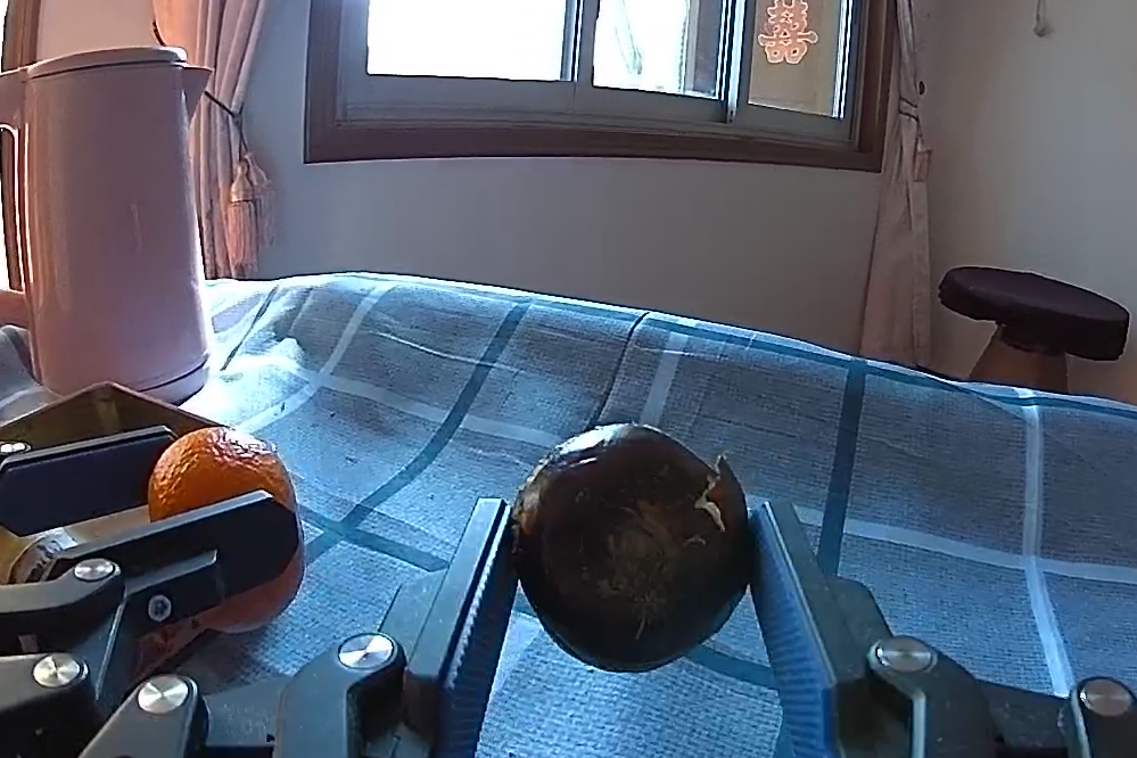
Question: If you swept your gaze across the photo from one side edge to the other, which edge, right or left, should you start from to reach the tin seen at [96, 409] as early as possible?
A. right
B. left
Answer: B.

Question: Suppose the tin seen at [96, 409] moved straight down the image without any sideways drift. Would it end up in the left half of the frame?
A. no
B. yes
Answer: B.

